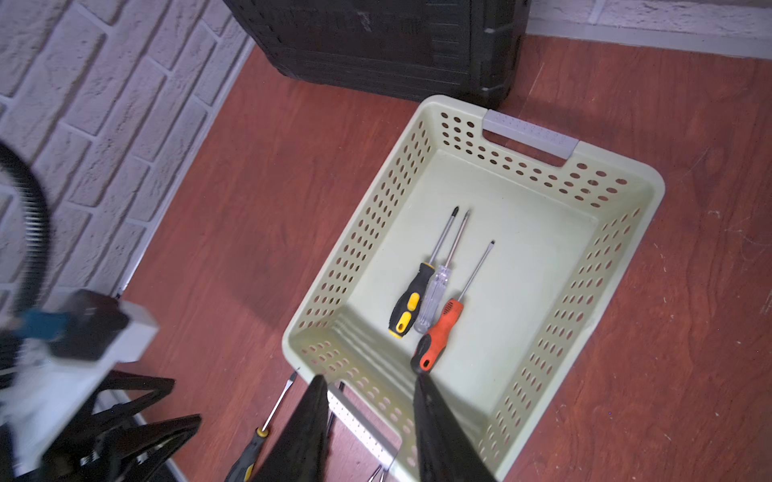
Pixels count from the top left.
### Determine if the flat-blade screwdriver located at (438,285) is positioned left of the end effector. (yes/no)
No.

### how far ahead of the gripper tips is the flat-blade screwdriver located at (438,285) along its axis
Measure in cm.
Roughly 19.3 cm.

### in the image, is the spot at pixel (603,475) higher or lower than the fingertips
Lower.

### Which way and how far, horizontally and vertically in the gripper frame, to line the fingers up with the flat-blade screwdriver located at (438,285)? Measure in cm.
6.9 cm to the right and 9.5 cm down.

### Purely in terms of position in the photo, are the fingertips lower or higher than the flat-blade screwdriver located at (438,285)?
Lower.

